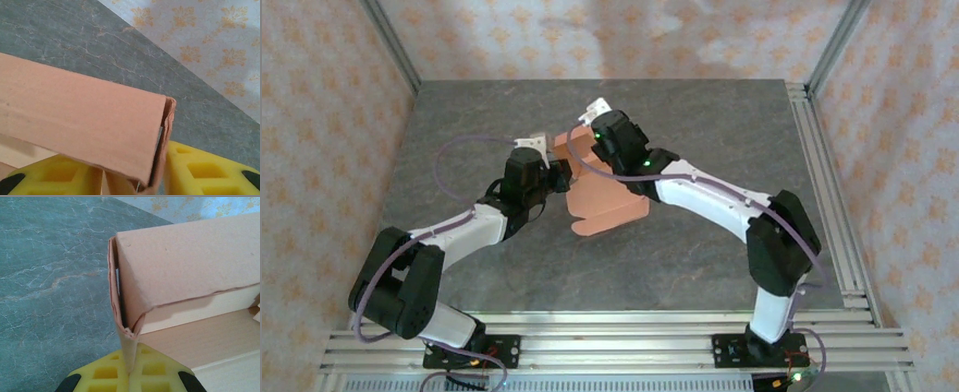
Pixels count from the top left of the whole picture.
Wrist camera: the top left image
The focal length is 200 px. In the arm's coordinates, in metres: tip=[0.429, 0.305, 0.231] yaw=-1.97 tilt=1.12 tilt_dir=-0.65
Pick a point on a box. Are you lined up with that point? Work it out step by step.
Box: pixel (67, 106)
Spot straight below the gripper: (131, 149)
Error right in the image ≈ -0.035 m
Error up in the image ≈ 0.005 m
Image right, in the arm's axes = (cos(yaw), sin(yaw)) = (cos(-1.97), sin(-1.97)) = (-0.389, -0.921)
Image up, in the arm's axes = (-sin(yaw), cos(yaw)) = (0.921, -0.389)
Move = error right · image right + error up · image up = -0.035 · (-0.389, -0.921) + 0.005 · (0.921, -0.389) = (0.018, 0.030) m
Goal = tip + move = (0.429, 0.305) + (0.018, 0.030) = (0.447, 0.335) m
Length of the move = √(0.018² + 0.030²) = 0.035 m
Lined up (within 0.02 m)? 0.035 ≥ 0.02, so no
